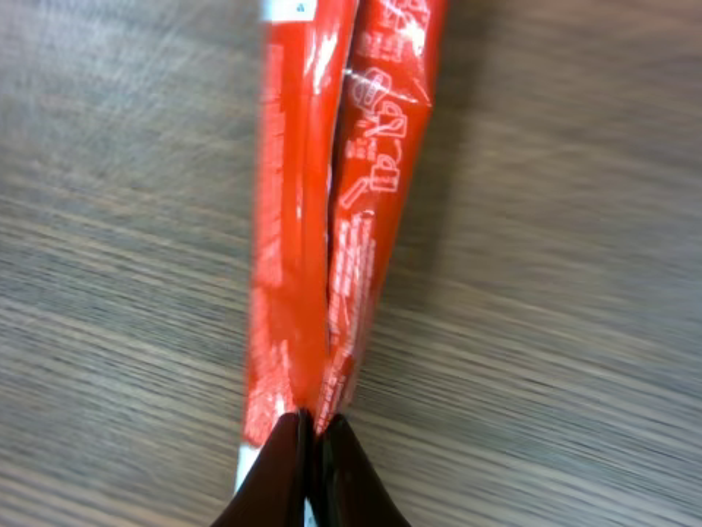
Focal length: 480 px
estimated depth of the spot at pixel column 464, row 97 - 8.8 centimeters
